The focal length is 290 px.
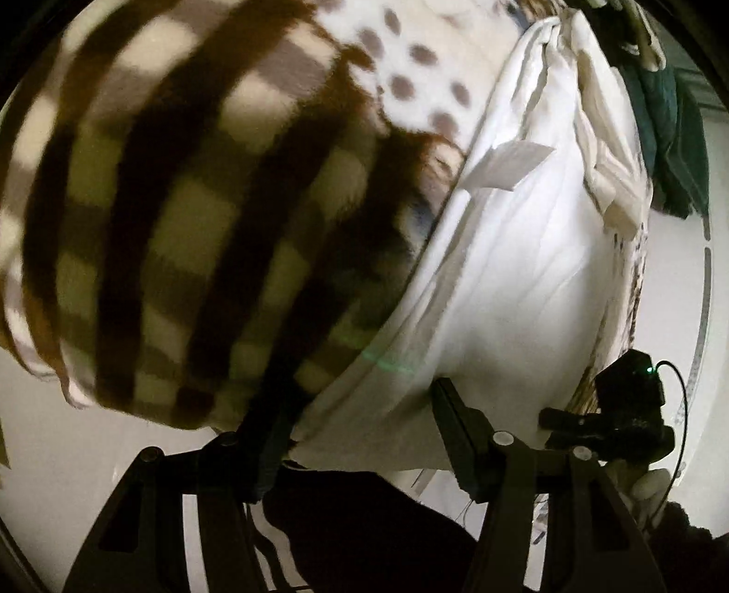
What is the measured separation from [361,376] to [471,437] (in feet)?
0.147

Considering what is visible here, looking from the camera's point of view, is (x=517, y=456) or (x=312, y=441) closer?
(x=517, y=456)

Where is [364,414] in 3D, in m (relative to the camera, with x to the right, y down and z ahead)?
(0.000, 0.045, 0.102)

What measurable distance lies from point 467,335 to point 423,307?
0.033 meters

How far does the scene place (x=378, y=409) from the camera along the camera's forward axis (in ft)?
0.335

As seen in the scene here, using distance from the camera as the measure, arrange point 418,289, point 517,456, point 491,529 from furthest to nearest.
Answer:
1. point 418,289
2. point 517,456
3. point 491,529

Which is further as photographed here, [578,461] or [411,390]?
[411,390]

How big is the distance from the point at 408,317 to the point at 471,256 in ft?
0.109

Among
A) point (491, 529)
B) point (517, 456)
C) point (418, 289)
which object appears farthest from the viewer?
point (418, 289)

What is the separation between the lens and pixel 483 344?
125mm

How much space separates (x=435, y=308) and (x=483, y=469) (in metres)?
0.059

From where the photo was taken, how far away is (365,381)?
10.0cm

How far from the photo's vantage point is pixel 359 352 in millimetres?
102

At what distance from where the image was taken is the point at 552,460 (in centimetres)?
6.3

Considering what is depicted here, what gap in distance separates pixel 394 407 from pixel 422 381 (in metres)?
0.015

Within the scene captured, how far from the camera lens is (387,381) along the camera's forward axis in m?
0.101

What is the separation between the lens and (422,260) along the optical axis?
0.099 metres

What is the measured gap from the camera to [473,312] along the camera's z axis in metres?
0.120

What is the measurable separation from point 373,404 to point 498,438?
48 millimetres

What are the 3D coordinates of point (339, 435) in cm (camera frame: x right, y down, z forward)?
(-1.0, 5.5, 10.4)

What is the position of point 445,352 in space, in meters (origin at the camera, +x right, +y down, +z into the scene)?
(0.034, 0.023, 0.115)

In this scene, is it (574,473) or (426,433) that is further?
(426,433)

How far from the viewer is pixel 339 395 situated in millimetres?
101
